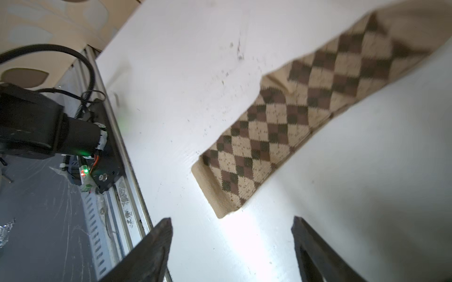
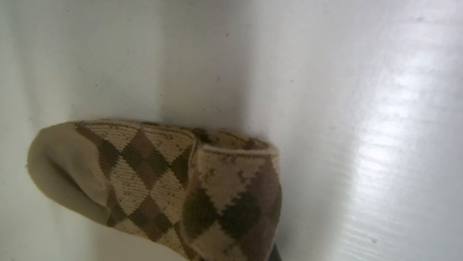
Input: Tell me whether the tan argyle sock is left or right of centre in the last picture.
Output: left
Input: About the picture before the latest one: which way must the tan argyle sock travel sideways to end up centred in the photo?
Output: left
